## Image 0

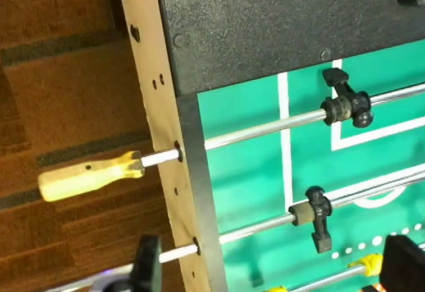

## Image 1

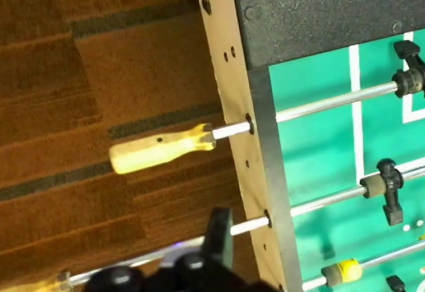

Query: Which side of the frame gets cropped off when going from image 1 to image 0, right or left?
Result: left
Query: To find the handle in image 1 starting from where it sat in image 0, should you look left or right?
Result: right
